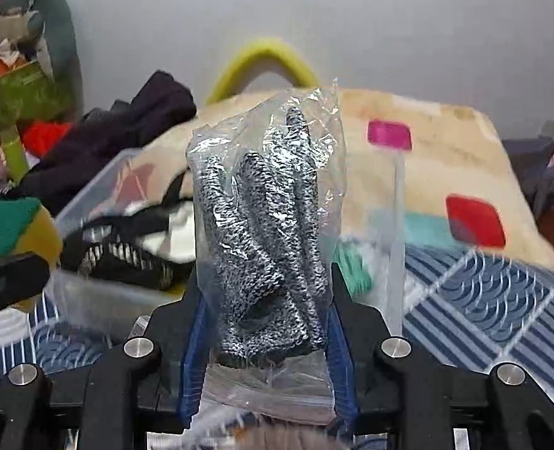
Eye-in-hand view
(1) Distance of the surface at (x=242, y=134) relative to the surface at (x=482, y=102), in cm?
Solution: 164.2cm
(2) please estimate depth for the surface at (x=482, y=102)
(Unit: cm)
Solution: 140.7cm
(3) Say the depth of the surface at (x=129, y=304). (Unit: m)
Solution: 0.210m
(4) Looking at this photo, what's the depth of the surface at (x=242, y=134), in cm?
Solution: 10.3cm
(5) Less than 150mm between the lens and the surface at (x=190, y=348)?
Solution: Yes
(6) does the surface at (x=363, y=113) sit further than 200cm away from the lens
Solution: No
